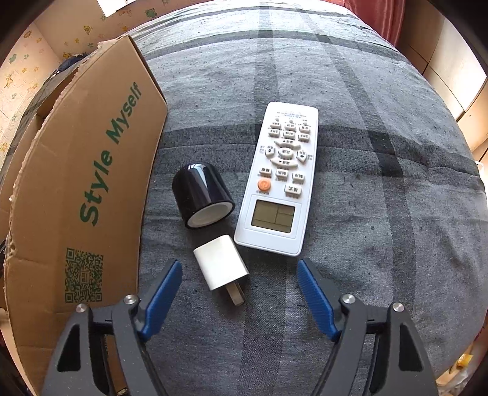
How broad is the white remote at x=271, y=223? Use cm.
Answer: 4.6
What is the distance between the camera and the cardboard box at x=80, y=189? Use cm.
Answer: 8.0
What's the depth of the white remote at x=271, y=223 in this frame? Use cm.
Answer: 12.6
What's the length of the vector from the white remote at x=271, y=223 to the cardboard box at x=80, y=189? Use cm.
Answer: 12.6
